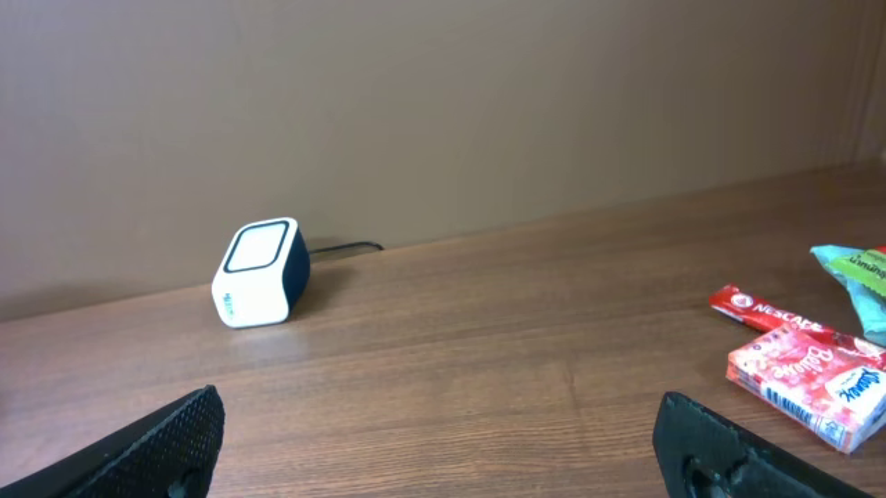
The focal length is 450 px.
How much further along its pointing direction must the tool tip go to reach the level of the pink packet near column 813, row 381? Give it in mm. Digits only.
145
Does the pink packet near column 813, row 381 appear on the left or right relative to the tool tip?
right
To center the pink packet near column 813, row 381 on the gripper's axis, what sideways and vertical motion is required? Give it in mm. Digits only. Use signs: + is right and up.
230, -118
